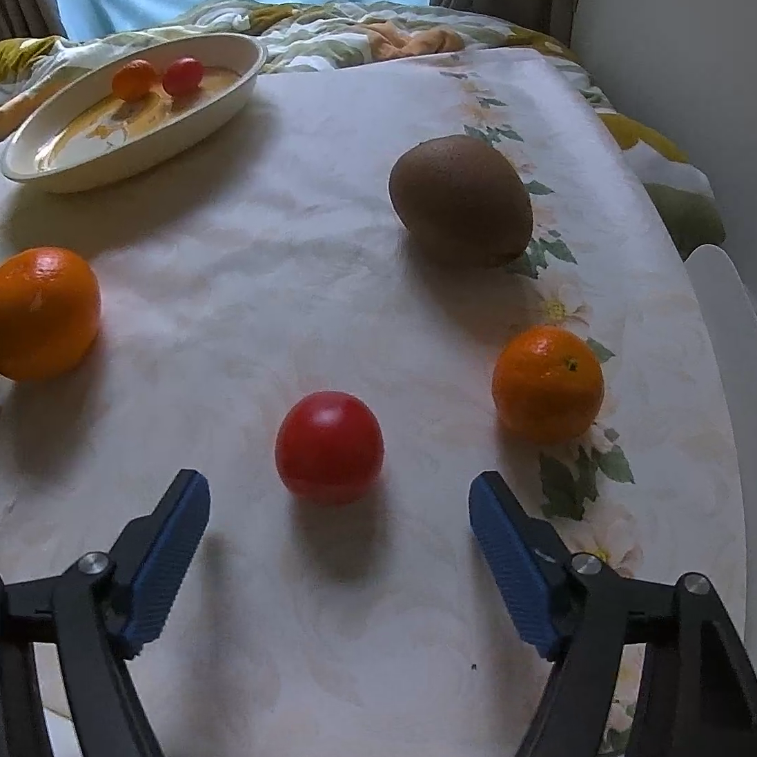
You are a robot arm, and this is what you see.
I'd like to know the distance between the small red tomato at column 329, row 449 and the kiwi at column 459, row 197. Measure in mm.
101 millimeters
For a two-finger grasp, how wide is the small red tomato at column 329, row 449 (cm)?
3 centimeters
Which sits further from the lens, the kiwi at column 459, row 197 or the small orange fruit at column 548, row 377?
the kiwi
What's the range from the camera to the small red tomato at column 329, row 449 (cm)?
11 centimeters
